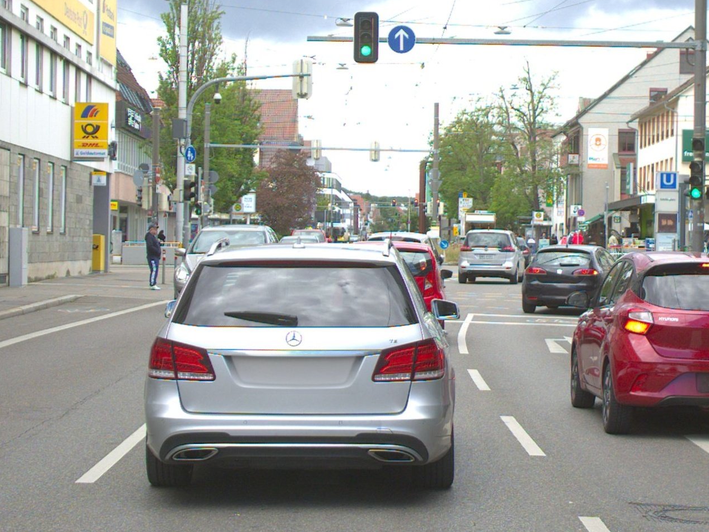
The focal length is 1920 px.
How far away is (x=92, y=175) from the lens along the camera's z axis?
58.0 m

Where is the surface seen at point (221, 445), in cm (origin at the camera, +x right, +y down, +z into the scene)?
(-70, 94, 1016)

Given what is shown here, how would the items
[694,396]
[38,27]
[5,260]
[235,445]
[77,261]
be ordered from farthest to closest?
1. [77,261]
2. [38,27]
3. [5,260]
4. [694,396]
5. [235,445]

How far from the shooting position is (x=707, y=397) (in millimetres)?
14483

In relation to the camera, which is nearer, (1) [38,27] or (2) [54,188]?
(1) [38,27]

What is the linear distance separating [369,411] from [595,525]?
4.46 ft

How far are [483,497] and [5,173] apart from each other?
34485 millimetres

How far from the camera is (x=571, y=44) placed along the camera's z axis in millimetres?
39632

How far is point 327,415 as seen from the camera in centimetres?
1025

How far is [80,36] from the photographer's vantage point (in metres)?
55.6

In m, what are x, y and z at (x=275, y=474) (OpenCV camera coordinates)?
(-0.42, 1.12, 10.36)

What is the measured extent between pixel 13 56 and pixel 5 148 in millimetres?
2704

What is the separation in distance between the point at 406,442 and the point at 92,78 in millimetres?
49437

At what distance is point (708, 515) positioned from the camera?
11245mm

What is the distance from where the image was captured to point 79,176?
184ft

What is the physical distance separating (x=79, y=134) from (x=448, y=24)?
18.6 metres

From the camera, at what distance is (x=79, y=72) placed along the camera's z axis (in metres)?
54.9

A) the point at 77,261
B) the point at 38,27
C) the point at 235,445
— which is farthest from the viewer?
the point at 77,261

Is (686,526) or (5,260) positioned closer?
(686,526)

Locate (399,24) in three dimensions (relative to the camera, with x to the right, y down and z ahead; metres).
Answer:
(0.94, -4.96, 39.67)

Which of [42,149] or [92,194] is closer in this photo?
[42,149]

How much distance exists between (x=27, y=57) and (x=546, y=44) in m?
14.2

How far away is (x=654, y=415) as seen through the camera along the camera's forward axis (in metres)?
14.6
